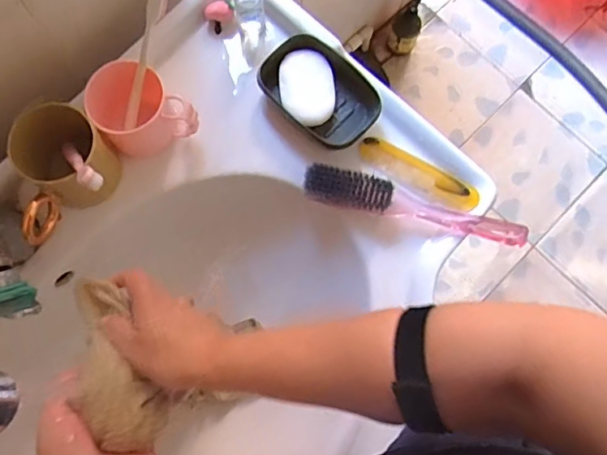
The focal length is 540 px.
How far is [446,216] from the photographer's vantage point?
0.583 metres

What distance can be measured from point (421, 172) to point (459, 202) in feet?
0.170

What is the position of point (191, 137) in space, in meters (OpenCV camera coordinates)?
(-0.122, -0.098, 0.585)

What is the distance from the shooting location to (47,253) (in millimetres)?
572

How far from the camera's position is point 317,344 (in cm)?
36.6

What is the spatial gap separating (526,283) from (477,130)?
41.1 cm

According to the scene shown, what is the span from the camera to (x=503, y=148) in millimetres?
1432

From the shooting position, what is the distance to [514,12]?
1.501 meters

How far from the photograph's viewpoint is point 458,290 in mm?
1389

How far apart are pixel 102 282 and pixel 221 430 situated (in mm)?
273

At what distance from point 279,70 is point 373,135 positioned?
127 mm

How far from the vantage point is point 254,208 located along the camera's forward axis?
62.5 centimetres

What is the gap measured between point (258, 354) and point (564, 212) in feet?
4.211

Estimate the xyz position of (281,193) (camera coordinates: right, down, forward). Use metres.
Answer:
(-0.026, -0.039, 0.613)

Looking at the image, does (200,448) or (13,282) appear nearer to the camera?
(13,282)

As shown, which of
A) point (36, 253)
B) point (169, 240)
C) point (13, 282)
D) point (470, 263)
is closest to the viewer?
point (13, 282)

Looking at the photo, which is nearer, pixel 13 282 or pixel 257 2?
pixel 13 282

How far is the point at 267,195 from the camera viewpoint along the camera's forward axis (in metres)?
0.614

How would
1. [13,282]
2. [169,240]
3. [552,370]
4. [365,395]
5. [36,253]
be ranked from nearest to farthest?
[552,370] < [365,395] < [13,282] < [36,253] < [169,240]

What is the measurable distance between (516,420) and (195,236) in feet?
1.349

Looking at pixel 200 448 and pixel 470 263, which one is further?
pixel 470 263

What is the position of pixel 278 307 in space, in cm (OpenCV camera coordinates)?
(-3.1, 9.6, 66.1)

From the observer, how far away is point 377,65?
1440 mm
